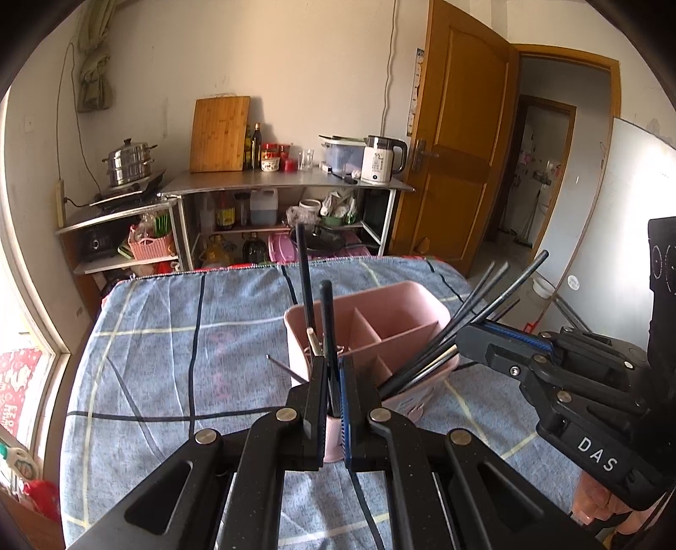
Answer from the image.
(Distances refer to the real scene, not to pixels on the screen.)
Measured point to point, the spot at (x=496, y=490) and the spot at (x=423, y=195) are 1.538m apart.
From the camera's viewpoint, the closer of the spot at (x=211, y=439) and the spot at (x=379, y=209) is the spot at (x=211, y=439).
The spot at (x=444, y=92) has a depth from the camera of 0.980m.
Of the spot at (x=423, y=195) and the spot at (x=546, y=294), the lower depth value goes to the spot at (x=423, y=195).
The direct distance between the spot at (x=546, y=294) and the spot at (x=238, y=345) works out to 2.707m.
As the crow flies, the spot at (x=211, y=439) to the spot at (x=379, y=209) is 1.510m.
The distance from the camera to the spot at (x=496, y=490) is 0.046m.
Judging by eye, the spot at (x=238, y=345) is 0.344m from the camera.
